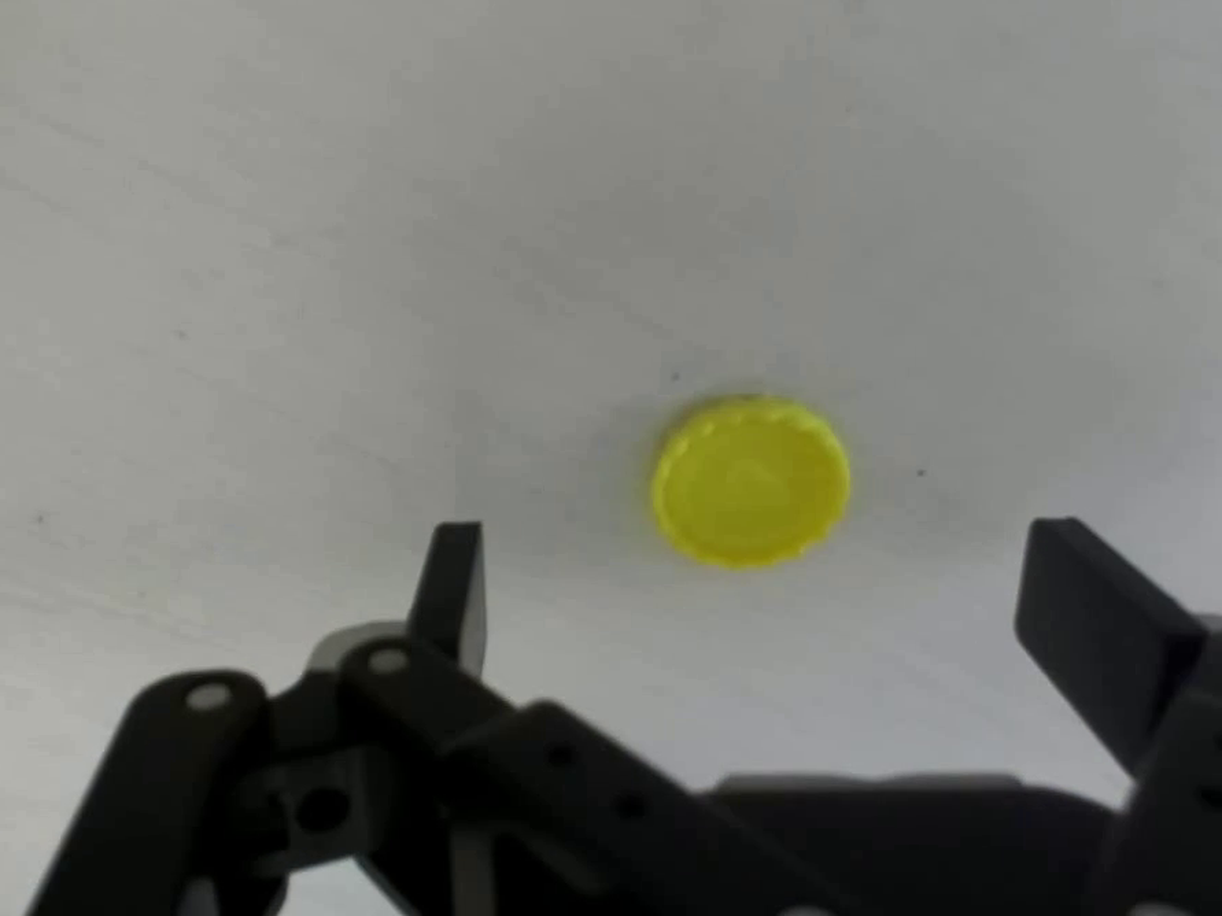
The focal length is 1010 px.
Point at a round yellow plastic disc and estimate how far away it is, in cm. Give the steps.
Pixel: (750, 481)
Edge pixels: (652, 482), (851, 482)
Span in the image = 851 - 652 = 199 px
Physical span: about 3.2 cm
Depth = focal length * physical span / span in the image = 1010 * 3.2 / 199 = 16.2 cm
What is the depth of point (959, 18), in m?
0.125
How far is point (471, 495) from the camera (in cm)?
16.6
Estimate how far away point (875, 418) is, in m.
0.159
